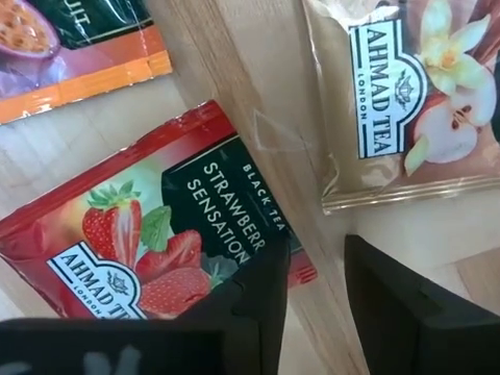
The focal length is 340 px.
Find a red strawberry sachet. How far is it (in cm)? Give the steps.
Position in the image: (129, 241)
Endpoints: (54, 306), (266, 185)
Size in the image = √((266 - 54)² + (306 - 185)²) = 244 px
Real size ≈ 7.4 cm
Distance = focal length · real size / size in the image = 340 · 7.4 / 244 = 10.3 cm
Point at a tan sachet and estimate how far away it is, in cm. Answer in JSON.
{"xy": [465, 82], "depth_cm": 8.6}
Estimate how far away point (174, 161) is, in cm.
9.1
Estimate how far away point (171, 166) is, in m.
0.09
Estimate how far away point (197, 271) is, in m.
0.10
